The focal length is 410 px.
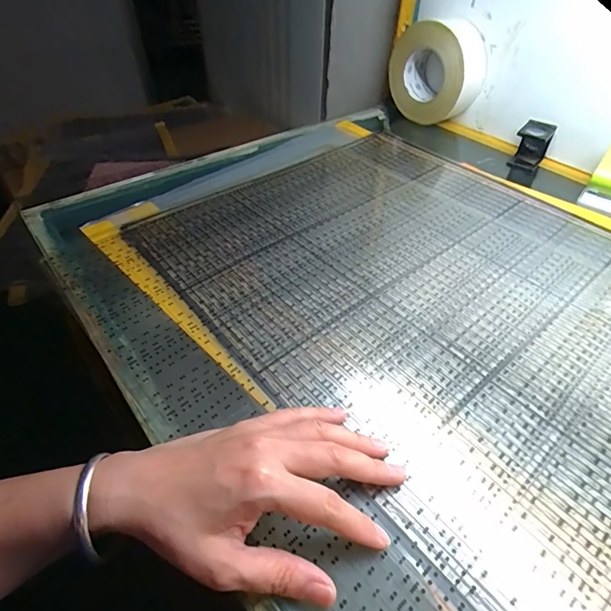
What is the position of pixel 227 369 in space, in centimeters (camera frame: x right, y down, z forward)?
(-6.2, 5.1, 32.2)

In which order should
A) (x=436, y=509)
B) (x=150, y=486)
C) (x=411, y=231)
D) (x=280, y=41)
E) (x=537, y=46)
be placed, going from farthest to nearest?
1. (x=280, y=41)
2. (x=537, y=46)
3. (x=411, y=231)
4. (x=436, y=509)
5. (x=150, y=486)

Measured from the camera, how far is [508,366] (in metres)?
0.33

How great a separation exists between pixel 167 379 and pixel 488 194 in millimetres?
448

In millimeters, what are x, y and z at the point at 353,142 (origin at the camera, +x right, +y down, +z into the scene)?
(75, -252, 630)

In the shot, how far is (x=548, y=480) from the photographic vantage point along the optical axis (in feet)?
0.86

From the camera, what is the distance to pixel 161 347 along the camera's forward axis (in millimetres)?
339

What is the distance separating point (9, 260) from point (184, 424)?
0.67m

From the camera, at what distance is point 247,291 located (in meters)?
0.39

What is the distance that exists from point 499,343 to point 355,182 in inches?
11.65

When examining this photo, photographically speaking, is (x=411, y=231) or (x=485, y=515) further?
(x=411, y=231)

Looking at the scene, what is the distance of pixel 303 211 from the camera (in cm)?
48.8

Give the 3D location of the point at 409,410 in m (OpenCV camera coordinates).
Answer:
(0.075, 0.076, 0.295)

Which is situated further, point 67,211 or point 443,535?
point 67,211

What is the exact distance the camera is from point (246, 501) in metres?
0.21

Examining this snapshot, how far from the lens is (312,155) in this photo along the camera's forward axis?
596 millimetres

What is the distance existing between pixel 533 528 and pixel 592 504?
44mm

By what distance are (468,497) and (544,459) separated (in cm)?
6.4

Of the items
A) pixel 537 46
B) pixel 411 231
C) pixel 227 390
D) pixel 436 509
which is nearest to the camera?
pixel 436 509

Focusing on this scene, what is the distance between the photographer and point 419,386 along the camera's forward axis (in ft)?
1.01

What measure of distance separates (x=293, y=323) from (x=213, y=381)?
8.5 centimetres

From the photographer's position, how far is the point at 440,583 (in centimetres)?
22.1

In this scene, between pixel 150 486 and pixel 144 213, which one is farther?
pixel 144 213
